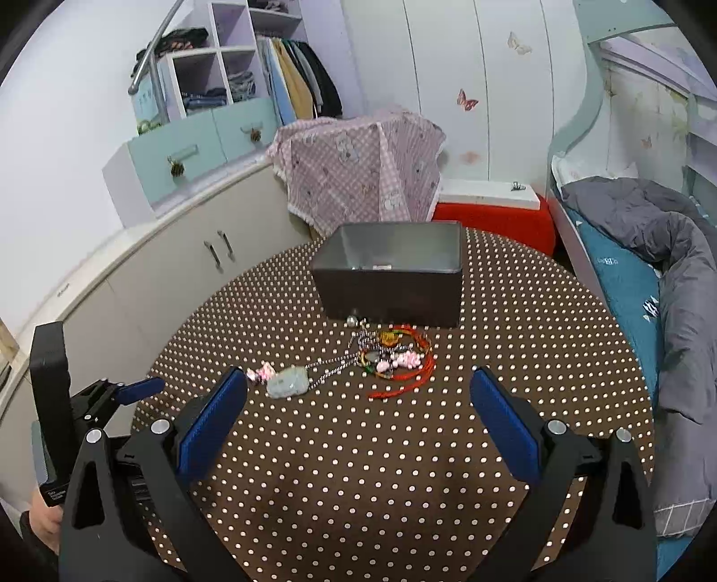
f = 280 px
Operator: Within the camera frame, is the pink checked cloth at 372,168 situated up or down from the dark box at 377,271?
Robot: up
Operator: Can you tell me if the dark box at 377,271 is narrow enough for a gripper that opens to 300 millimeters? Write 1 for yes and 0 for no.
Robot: 1
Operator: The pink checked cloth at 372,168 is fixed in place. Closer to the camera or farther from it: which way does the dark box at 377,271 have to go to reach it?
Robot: farther
